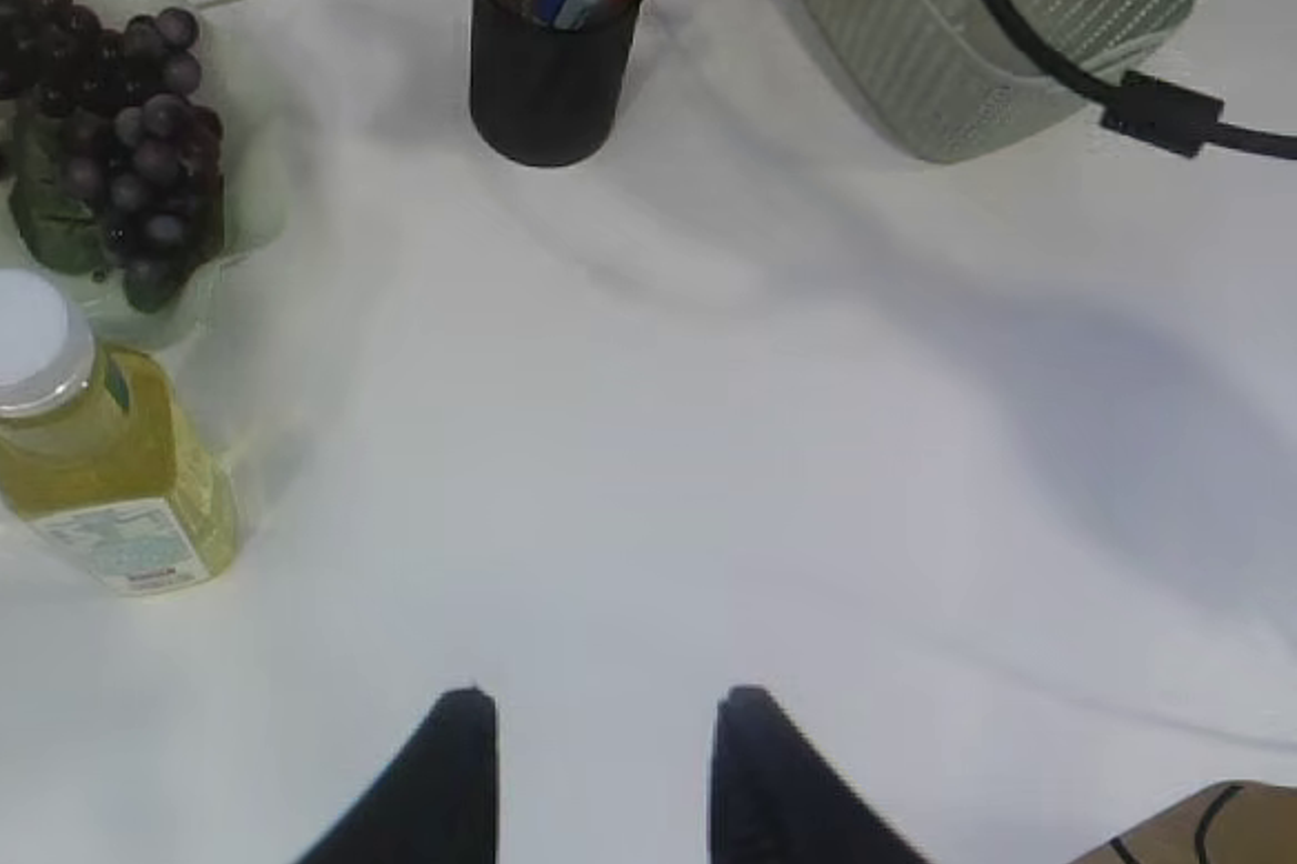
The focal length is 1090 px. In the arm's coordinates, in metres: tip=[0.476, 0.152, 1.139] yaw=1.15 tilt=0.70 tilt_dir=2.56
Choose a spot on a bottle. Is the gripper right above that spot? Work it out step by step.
Bottle: at (94, 456)
Spot straight below the gripper: (477, 824)
Gap right in the image ~ -0.134 m
Gap up in the image ~ 0.110 m
Image right, in the arm's axes = (cos(yaw), sin(yaw)) = (cos(1.15), sin(1.15)) = (0.408, 0.913)
Image up, in the arm's axes = (-sin(yaw), cos(yaw)) = (-0.913, 0.408)
Move = gap right * image right + gap up * image up = -0.134 * (0.408, 0.913) + 0.110 * (-0.913, 0.408) = (-0.155, -0.077) m
New position = tip + move = (0.476, 0.152) + (-0.155, -0.077) = (0.321, 0.075) m
Length of the move = sqrt((-0.155)**2 + (-0.077)**2) = 0.173 m
Lined up (within 0.02 m)? 0.173 >= 0.02, so no
